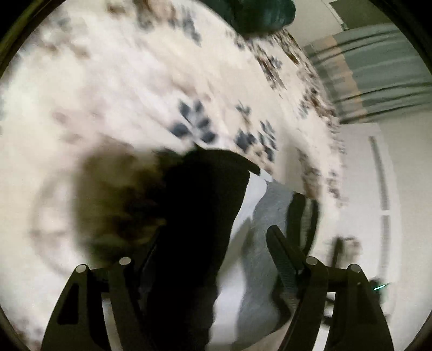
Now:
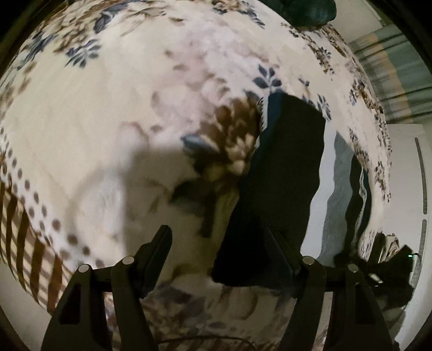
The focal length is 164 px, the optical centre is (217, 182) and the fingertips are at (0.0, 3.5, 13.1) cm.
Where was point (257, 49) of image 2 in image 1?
[181, 77]
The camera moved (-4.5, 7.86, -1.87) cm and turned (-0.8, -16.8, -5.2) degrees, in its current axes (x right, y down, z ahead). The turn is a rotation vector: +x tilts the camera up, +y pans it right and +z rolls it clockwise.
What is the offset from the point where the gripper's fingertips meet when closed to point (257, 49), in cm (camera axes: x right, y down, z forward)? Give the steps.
Match in image 1: (181, 77)
Lens distortion: too large to triangulate
Estimated depth: about 19.8 cm
Right of the camera: about 6.4 cm
Down from the camera: about -21.8 cm
Offset = (right, down, depth) - fingertips = (6.4, -21.8, 19.8) - (0.0, 3.5, 13.1) = (6.4, -25.3, 6.7) cm
Between the fingers? no
